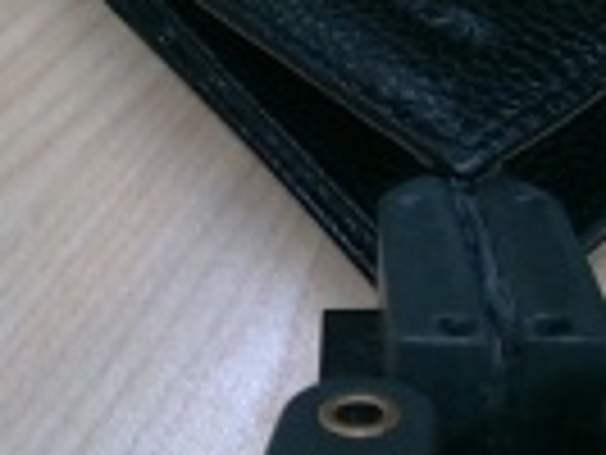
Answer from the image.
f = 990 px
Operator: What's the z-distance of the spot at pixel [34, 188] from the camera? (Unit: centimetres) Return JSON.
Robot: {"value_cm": 15.0}
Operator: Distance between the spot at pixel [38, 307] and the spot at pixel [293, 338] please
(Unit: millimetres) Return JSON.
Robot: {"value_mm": 36}
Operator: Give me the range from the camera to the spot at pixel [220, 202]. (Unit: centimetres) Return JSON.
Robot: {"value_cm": 14.9}
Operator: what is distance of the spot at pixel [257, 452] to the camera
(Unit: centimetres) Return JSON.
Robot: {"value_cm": 13.4}
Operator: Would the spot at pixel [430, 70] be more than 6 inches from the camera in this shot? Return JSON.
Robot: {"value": false}
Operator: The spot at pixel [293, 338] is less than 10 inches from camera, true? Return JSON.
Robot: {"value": true}
